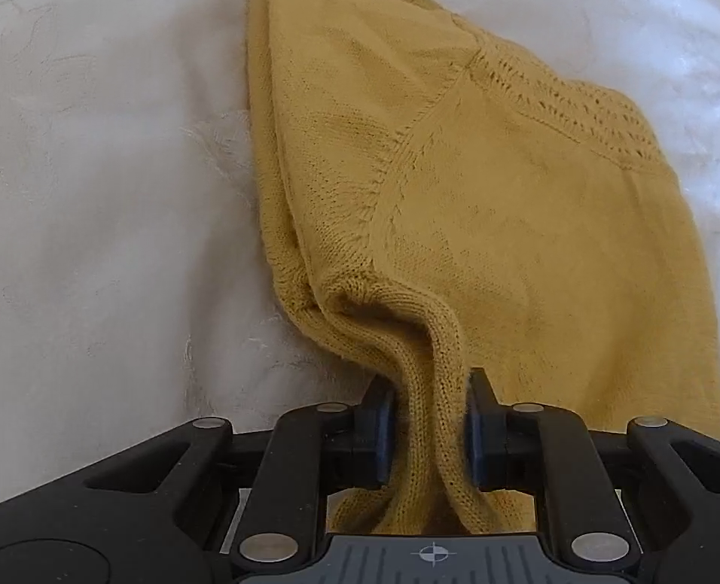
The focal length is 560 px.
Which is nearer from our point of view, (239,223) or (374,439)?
(374,439)

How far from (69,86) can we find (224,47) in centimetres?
6.4

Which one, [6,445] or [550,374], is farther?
[550,374]

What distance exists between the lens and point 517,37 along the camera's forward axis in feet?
0.963

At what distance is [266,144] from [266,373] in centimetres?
6.9

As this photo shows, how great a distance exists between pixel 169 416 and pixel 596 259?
156 mm

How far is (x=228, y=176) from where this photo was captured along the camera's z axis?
0.572 feet

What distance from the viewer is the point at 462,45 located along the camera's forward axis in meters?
0.195

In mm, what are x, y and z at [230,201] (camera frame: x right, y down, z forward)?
(-41, -28, 171)

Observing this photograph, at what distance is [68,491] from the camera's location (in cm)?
7.1

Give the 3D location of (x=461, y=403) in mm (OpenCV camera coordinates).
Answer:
(21, 24, 118)

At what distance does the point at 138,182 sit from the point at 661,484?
15.3 centimetres

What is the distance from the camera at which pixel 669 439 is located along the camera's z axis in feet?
0.280

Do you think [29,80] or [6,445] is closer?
[6,445]

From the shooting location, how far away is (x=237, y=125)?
18.6 centimetres

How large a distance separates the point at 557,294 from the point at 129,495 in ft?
0.489

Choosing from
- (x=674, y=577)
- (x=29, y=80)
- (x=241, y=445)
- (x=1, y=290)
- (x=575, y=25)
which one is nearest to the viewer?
(x=674, y=577)

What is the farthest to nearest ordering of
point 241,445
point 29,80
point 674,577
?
point 29,80
point 241,445
point 674,577

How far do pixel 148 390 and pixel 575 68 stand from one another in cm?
30.5

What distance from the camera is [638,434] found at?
0.089m

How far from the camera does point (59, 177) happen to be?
0.145 metres

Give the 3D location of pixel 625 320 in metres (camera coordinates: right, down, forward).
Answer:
(0.097, 0.012, 0.190)

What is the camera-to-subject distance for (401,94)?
168 mm
